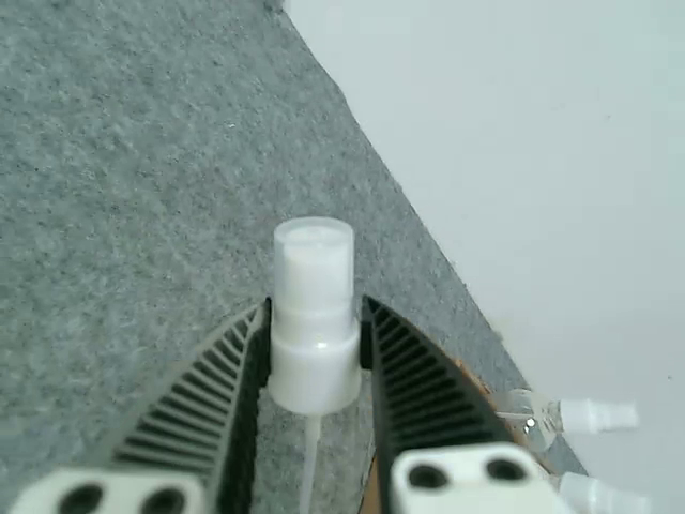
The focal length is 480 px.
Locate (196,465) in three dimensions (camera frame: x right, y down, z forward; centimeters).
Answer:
(-2.4, 3.4, 8.1)

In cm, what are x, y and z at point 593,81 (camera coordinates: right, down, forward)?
(19.8, -14.1, 38.1)

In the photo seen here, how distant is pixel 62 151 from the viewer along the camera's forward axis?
0.745 ft

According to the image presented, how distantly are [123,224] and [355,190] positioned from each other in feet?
0.684

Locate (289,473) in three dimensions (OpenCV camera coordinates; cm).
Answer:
(-2.6, 10.5, 24.2)

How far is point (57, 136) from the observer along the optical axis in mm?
228

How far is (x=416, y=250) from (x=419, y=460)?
37.3 cm

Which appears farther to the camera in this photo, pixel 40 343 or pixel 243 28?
pixel 243 28

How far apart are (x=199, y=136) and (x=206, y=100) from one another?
29 millimetres

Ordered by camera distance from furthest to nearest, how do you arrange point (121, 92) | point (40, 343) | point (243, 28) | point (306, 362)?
point (243, 28) > point (121, 92) > point (40, 343) > point (306, 362)

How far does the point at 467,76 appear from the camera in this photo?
0.418 meters

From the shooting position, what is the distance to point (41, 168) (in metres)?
0.217

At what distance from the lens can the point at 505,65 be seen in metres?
0.402

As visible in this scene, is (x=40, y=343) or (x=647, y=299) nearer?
(x=40, y=343)

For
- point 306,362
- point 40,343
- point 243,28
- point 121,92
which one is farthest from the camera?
point 243,28

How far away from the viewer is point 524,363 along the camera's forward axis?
0.541 m

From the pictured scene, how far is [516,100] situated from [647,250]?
0.561 ft

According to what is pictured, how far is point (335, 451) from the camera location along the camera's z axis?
26.5cm

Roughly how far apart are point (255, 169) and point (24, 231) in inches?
5.59

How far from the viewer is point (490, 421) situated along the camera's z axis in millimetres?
89

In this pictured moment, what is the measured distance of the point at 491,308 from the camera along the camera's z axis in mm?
526

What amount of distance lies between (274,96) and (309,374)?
0.274 m

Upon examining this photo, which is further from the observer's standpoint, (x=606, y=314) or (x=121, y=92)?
(x=606, y=314)
